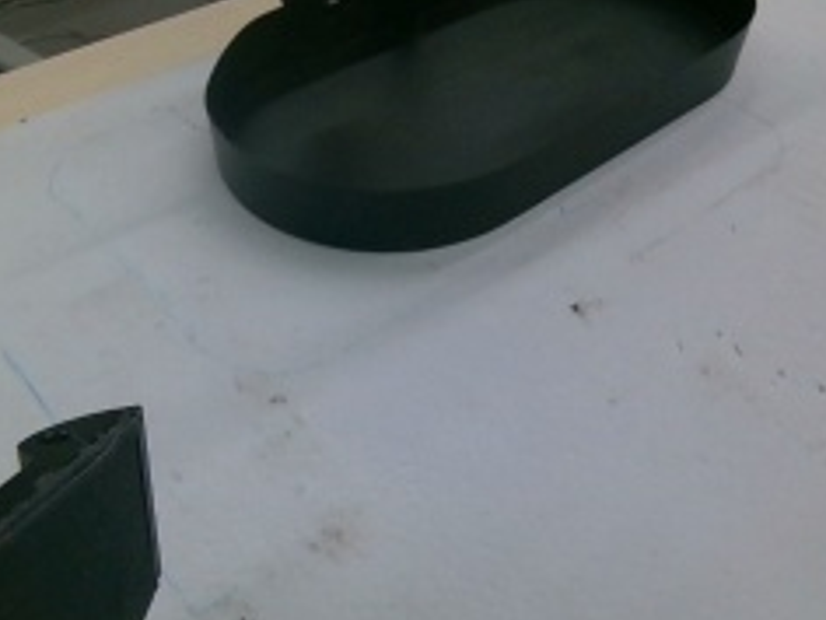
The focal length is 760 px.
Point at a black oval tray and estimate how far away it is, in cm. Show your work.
Location: (411, 110)
Edges: (211, 117), (673, 117)
Span in the image = 673 - 211 = 462 px
True span ≈ 20.8 cm
Depth = focal length × true span / span in the image = 760 × 20.8 / 462 = 34.2 cm
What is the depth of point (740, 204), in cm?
32.6
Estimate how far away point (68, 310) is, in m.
0.279
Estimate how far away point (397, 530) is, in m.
0.227
